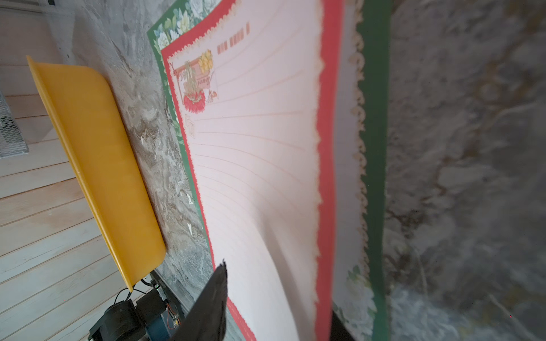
Operator: Where does the green-bordered sheet near <373, 148> sit laterally compared with the fingertips?
Robot: Right: 4.2 centimeters.
Operator: From the fingertips, how far forward (along the gripper axis) is the green-bordered sheet near <373, 148>?
Robot: 0.6 centimeters.
